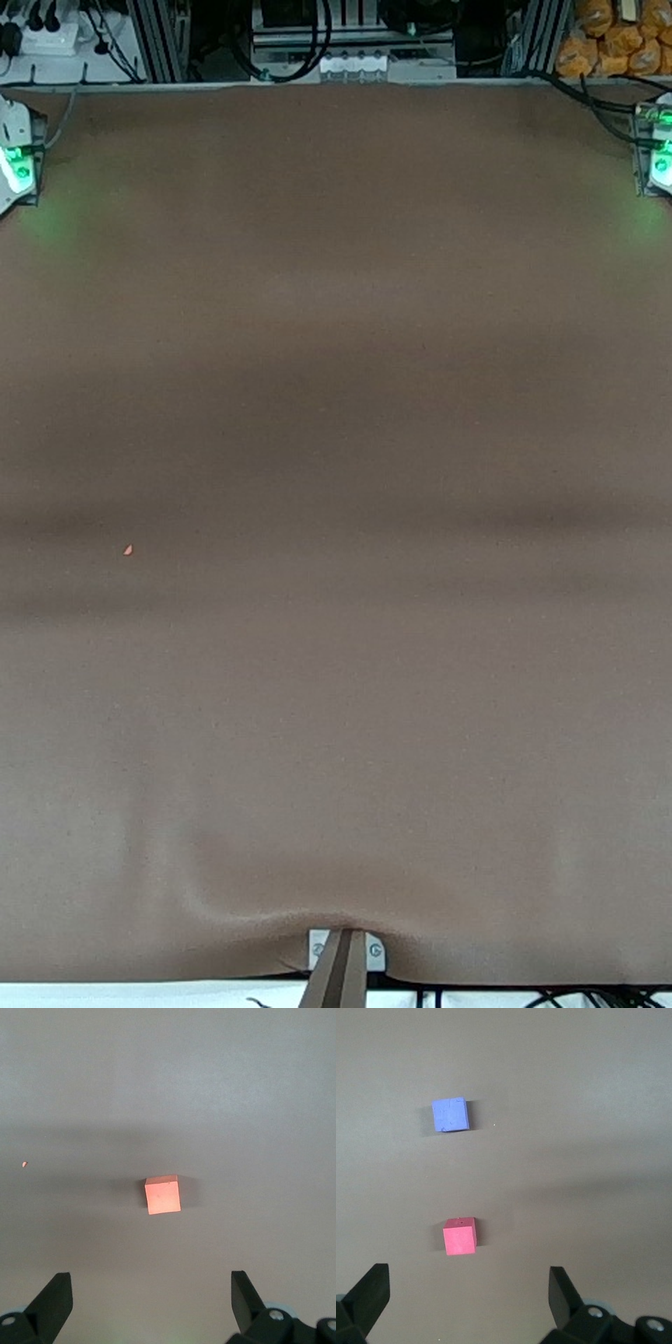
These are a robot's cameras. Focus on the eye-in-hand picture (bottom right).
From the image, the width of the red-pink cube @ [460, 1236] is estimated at 68 millimeters.
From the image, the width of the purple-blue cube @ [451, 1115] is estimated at 65 millimeters.
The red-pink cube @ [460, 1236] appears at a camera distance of 554 millimeters.
